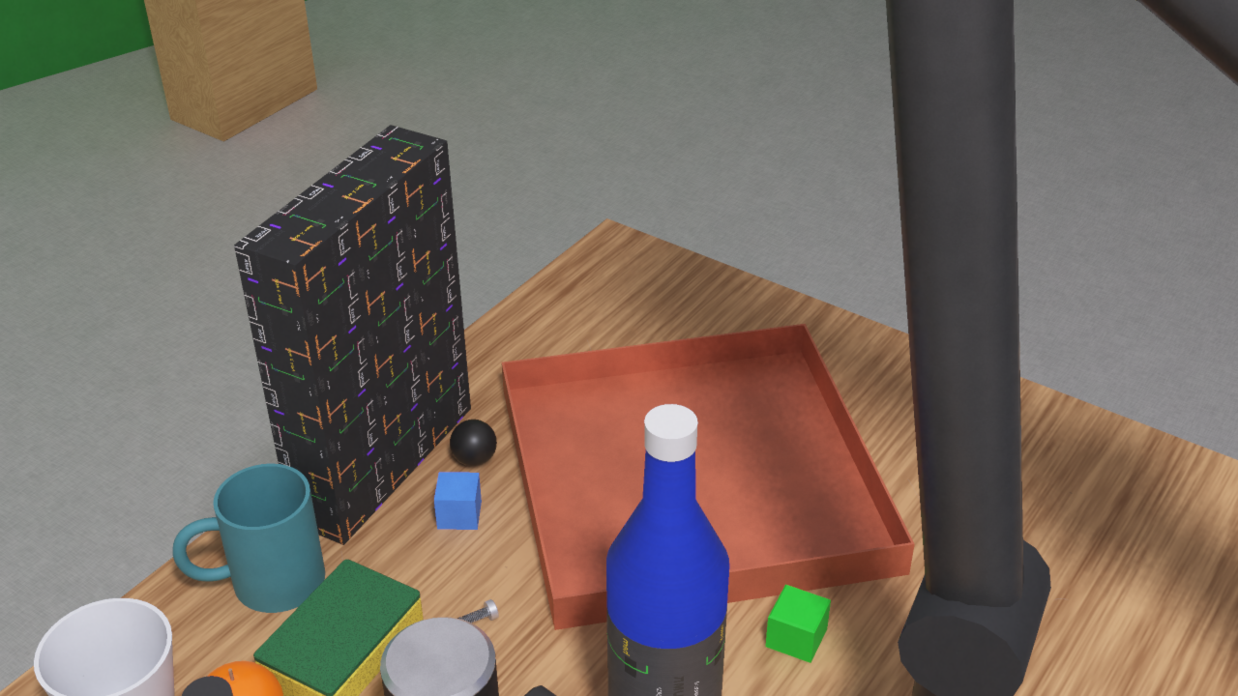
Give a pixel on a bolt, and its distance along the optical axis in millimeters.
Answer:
(483, 613), 1095 millimeters

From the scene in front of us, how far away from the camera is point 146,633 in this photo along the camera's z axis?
1.018m

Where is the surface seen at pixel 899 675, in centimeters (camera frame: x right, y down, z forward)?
(20.5, 23.8, 106.0)

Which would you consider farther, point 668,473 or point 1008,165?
point 668,473

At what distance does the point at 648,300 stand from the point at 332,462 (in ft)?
1.377

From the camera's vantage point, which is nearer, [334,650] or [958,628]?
[958,628]

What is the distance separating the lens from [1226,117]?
11.348 ft

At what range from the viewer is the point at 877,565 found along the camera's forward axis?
1.123m

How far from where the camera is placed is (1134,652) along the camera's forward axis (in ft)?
3.529

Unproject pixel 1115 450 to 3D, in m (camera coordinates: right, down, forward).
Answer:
(0.426, 0.088, 1.248)

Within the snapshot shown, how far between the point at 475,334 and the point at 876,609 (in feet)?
1.569

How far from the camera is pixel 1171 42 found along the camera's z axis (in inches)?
148.37

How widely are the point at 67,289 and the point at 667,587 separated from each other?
2378 mm

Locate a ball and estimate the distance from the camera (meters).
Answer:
(473,443), 1.211 meters

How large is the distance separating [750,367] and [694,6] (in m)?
2.781

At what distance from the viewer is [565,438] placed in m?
1.260

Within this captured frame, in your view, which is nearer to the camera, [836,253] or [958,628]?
[958,628]

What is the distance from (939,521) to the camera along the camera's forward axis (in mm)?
784

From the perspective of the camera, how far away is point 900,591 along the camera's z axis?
3.687 feet
